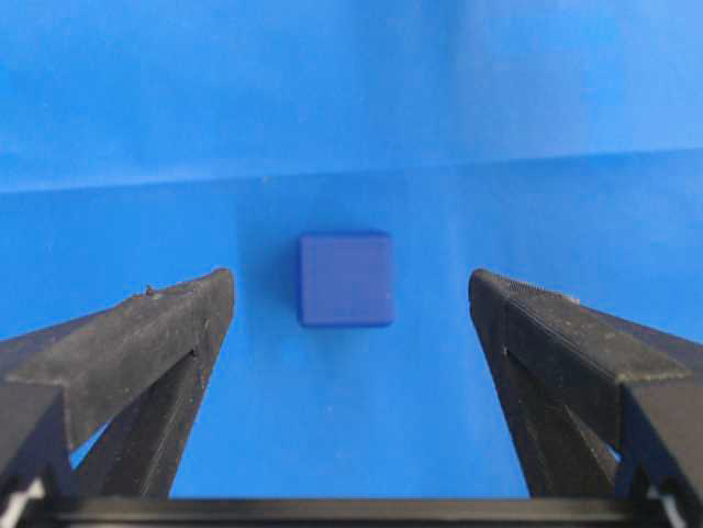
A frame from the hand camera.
**Question:** Range to the blue block near (346, 281)?
1) 73.0 centimeters
2) 29.1 centimeters
3) 18.4 centimeters
4) 46.1 centimeters
**Answer:** 2

**Question:** i need the depth for pixel (356, 213)
1) 32.9 centimeters
2) 55.5 centimeters
**Answer:** 1

**Question:** In three-dimensional space, how far apart are the blue block near (346, 281) and pixel (356, 213)?
1) 1.7 centimeters
2) 4.9 centimeters
3) 2.9 centimeters
4) 8.3 centimeters
**Answer:** 2

**Question:** Estimate the camera's range to pixel (427, 378).
1) 55.6 centimeters
2) 33.5 centimeters
**Answer:** 2

**Question:** So which is further, pixel (176, 414) or pixel (588, 304)?
1) pixel (588, 304)
2) pixel (176, 414)
**Answer:** 1

**Question:** How far back from the lens is pixel (193, 173)?
1) 32.6 centimeters
2) 22.6 centimeters
3) 47.1 centimeters
4) 68.1 centimeters
**Answer:** 1

**Question:** Kindly provide the distance between pixel (78, 85) and pixel (427, 378).
1) 21.3 centimeters
2) 44.0 centimeters
**Answer:** 1

